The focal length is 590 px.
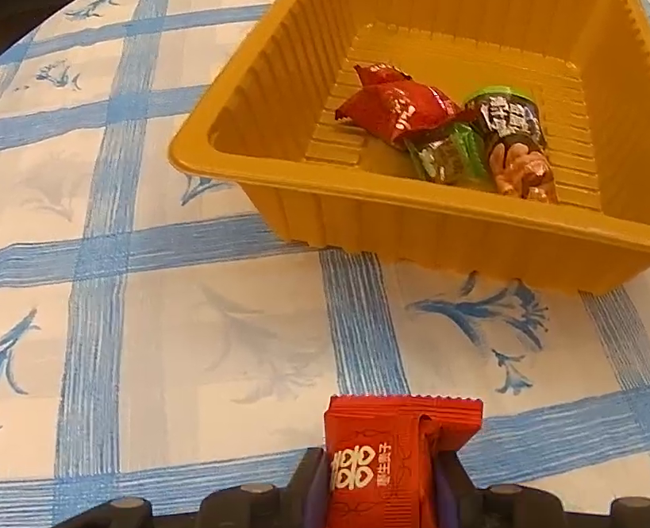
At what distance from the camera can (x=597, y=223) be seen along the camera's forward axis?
18.5 centimetres

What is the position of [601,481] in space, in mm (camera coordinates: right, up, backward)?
(102, -80, -192)

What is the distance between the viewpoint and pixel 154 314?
9.59 inches

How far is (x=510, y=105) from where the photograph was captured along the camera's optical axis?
305mm

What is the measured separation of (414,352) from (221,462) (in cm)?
8.6

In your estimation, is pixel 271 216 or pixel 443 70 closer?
pixel 271 216

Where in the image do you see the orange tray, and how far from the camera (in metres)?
[209, 132], 0.219 metres

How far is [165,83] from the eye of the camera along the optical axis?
357 millimetres

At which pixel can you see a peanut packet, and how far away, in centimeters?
(514, 132), 28.2 centimeters

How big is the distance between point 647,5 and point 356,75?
34.3 cm

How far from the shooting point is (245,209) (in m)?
0.28

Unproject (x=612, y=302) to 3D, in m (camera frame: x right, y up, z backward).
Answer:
(0.129, -0.016, -0.246)

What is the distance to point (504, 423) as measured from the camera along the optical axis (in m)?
0.21

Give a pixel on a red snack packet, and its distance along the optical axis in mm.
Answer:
(387, 515), 128 mm

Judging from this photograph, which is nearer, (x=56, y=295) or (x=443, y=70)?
(x=56, y=295)

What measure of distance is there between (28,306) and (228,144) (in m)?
0.12

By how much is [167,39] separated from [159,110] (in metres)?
0.09

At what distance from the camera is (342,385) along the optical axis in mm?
222

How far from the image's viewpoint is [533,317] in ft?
0.79

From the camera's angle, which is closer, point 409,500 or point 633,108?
point 409,500
